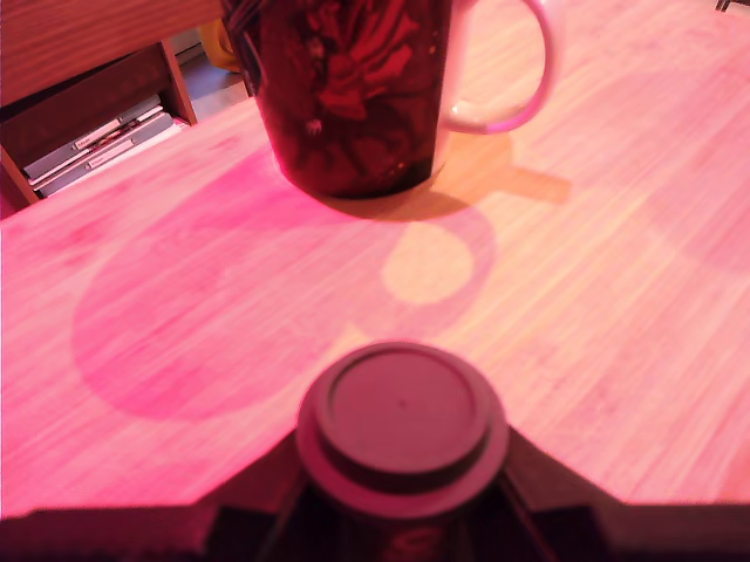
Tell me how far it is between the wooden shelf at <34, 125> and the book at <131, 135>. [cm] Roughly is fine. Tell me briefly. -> 19 cm or so.
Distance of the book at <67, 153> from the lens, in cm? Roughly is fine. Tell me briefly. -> 109 cm.
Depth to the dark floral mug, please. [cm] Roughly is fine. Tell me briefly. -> Close to 16 cm.
